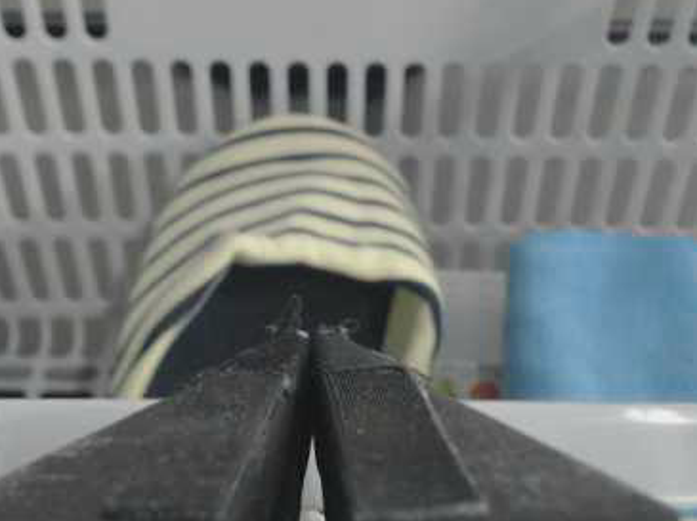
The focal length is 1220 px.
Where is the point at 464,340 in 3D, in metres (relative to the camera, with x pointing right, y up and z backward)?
(0.047, -0.032, -0.491)

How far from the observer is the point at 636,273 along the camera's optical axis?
462 mm

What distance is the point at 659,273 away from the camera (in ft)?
1.511

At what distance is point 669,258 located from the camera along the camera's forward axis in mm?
467

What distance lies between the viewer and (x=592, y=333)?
438 mm

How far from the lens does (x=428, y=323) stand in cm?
41.6

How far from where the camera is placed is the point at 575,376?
418 millimetres

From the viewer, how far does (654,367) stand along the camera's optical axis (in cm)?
42.5

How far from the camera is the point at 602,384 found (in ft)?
1.369

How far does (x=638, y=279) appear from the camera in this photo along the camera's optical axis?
0.460 metres
